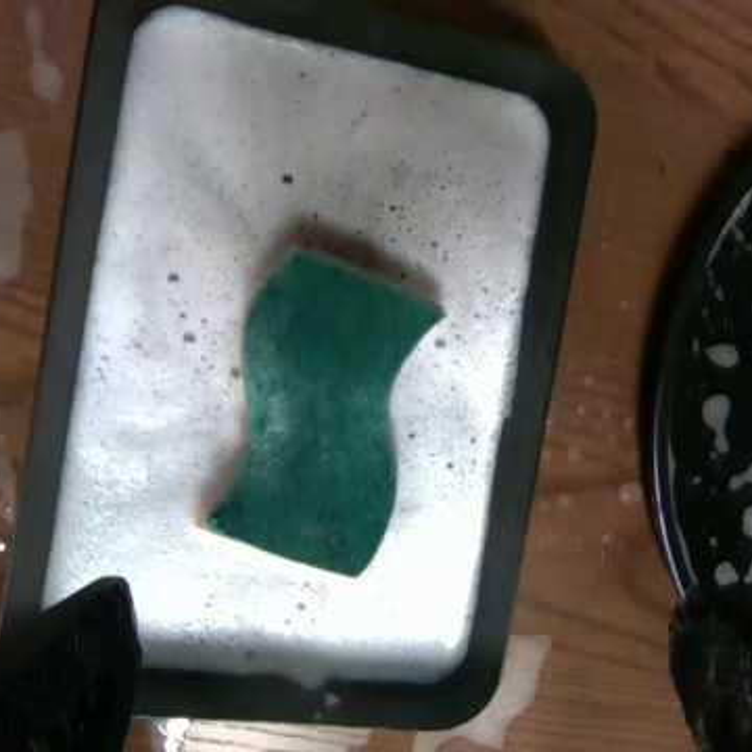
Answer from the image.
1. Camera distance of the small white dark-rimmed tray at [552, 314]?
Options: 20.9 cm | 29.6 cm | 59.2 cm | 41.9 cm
29.6 cm
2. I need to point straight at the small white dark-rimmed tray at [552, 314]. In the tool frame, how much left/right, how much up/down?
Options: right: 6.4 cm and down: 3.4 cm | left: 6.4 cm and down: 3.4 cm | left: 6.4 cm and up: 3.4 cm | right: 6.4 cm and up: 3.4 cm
right: 6.4 cm and down: 3.4 cm
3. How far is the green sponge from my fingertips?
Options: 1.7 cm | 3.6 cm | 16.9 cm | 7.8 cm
16.9 cm
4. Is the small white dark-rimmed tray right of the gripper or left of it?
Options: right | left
right
